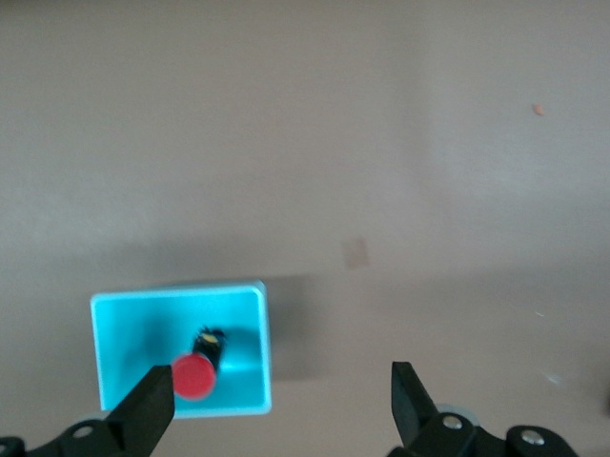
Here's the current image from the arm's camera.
Q1. Aligning with the red button at pixel (195, 374). Lateral correction? Vertical correction, in cm? Roughly is fine.
A1. Left 8 centimetres / down 6 centimetres

Q2. Measure the sideways offset of the cyan box at pixel (110, 315) from the jaws. Use cm. Roughly is fine.
A2. Left 16 centimetres

Q3. Teleop check — nudging the hand 30 centimetres forward, would it still be short of the cyan box at pixel (110, 315)? Reply YES or NO.
A3. NO

Q4. How far in front of the tool tip does the red button at pixel (195, 374) sit along the approach axis, ignoring sideways offset, in cm? Roughly is fine.
A4. 13 centimetres

